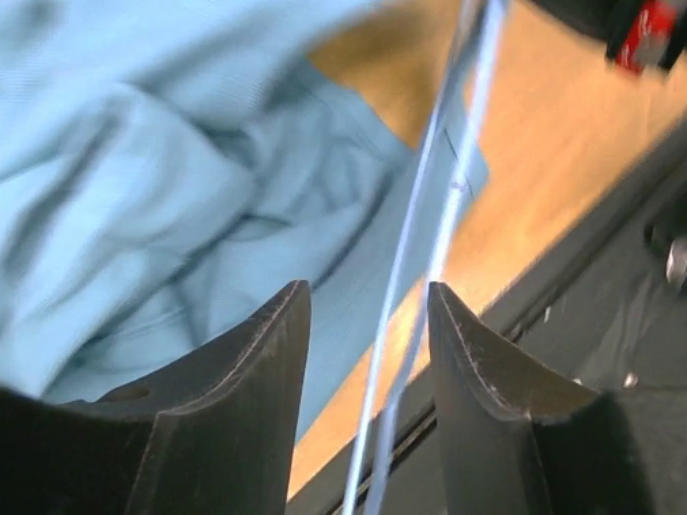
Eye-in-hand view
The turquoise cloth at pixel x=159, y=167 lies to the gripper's left.
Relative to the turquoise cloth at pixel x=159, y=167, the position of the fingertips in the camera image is lower.
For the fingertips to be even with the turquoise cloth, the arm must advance 7.9 centimeters.
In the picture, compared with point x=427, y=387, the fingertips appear higher.
